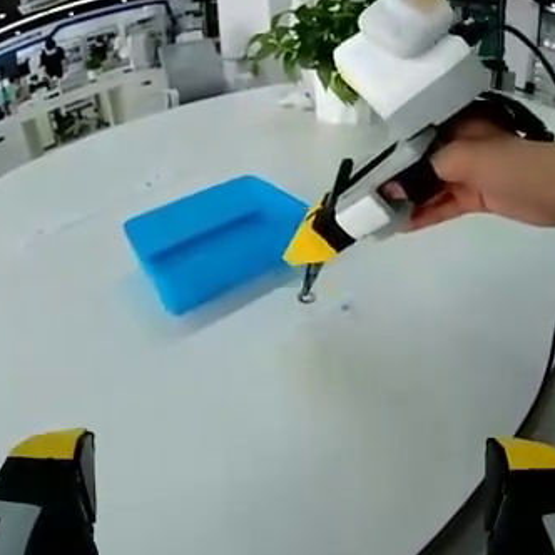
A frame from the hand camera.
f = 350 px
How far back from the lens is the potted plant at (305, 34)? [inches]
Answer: I'd estimate 24.3 inches.
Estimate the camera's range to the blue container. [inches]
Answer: Depth: 15.3 inches.
